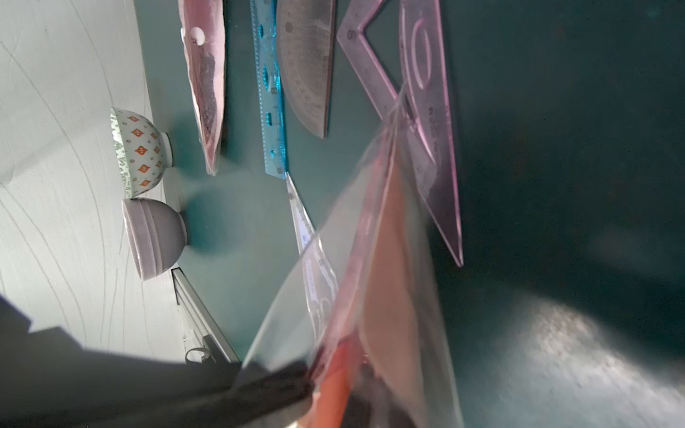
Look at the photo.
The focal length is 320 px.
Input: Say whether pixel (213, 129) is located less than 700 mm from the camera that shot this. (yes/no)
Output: yes
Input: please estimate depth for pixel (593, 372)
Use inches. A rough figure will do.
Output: 4 in
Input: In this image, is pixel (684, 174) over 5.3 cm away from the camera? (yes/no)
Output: yes
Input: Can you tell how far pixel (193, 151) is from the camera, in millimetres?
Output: 404 mm
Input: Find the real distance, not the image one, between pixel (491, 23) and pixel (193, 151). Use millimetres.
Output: 382 mm
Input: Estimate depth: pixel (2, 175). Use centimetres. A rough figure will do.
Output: 49 cm
